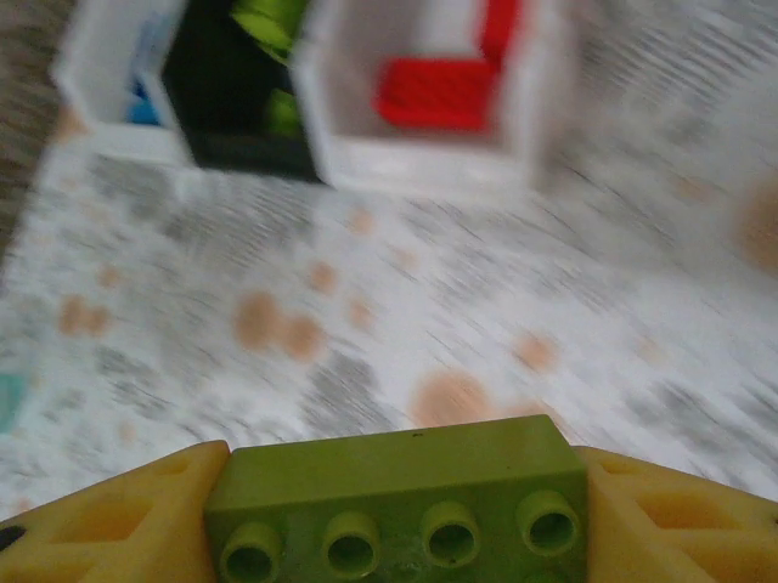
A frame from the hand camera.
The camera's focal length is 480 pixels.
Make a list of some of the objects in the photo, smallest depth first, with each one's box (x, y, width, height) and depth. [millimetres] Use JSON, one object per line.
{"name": "red toy brick", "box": [478, 0, 46, 67], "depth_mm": 240}
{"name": "white plastic bin", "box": [292, 0, 239, 202], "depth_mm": 246}
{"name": "red toy brick", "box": [376, 58, 121, 73], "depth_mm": 266}
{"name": "black plastic bin", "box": [162, 0, 156, 181], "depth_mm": 323}
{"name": "white plastic bin", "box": [52, 0, 139, 164], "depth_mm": 365}

